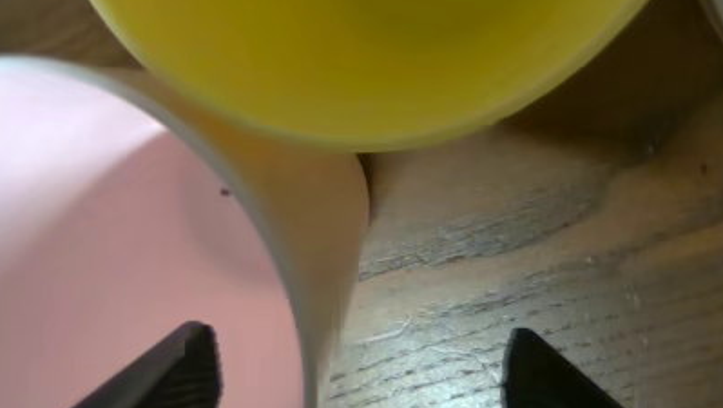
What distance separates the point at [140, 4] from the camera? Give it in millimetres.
71 mm

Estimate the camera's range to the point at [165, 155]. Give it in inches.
5.8 in

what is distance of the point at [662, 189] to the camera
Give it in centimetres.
13.6 cm

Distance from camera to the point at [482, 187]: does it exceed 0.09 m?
yes

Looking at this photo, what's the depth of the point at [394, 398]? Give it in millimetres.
164 mm

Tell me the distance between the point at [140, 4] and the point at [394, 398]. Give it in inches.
5.0 in

